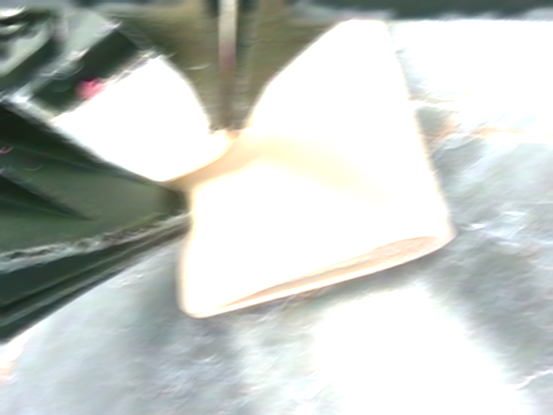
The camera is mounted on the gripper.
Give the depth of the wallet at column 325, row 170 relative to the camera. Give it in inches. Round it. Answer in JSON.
{"answer_in": 6}

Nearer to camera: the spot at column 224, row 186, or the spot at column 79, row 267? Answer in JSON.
{"answer": "spot at column 79, row 267"}

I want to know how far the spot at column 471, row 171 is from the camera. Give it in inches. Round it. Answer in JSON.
{"answer_in": 6}

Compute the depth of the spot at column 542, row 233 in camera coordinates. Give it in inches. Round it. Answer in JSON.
{"answer_in": 5}

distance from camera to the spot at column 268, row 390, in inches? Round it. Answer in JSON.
{"answer_in": 6}

